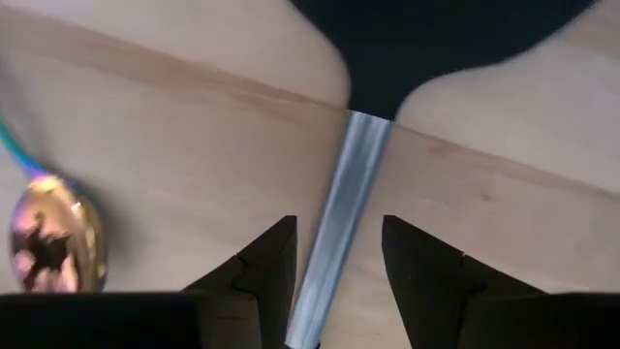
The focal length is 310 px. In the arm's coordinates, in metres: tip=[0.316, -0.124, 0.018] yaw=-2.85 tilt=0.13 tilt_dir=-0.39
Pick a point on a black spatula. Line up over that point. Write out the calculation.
Black spatula: at (408, 42)
Spot straight below the gripper: (342, 211)
Offset right in the image: about 0.023 m
Offset up in the image: about 0.065 m
Image right, in the arm's axes = (cos(yaw), sin(yaw)) = (cos(-2.85), sin(-2.85)) = (-0.958, -0.287)
Image up, in the arm's axes = (-sin(yaw), cos(yaw)) = (0.287, -0.958)
Move = offset right * image right + offset up * image up = 0.023 * (-0.958, -0.287) + 0.065 * (0.287, -0.958) = (-0.003, -0.069) m
New position = tip + move = (0.316, -0.124) + (-0.003, -0.069) = (0.313, -0.193) m
Distance to move = sqrt((-0.003)^2 + (-0.069)^2) = 0.069 m
Lined up before moving (within 0.02 m)? 0.069 >= 0.02, so no
